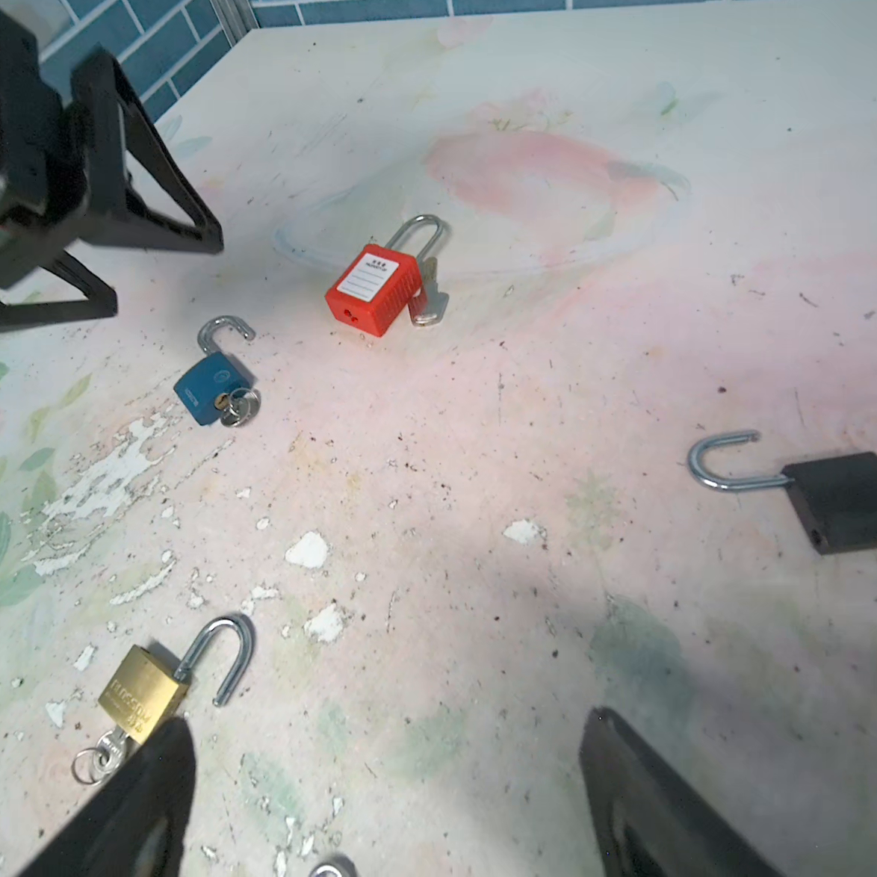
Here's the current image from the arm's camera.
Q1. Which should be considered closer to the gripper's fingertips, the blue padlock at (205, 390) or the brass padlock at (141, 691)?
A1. the brass padlock

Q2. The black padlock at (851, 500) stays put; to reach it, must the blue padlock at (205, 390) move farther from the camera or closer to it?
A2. closer

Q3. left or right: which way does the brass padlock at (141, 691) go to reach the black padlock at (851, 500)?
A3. right

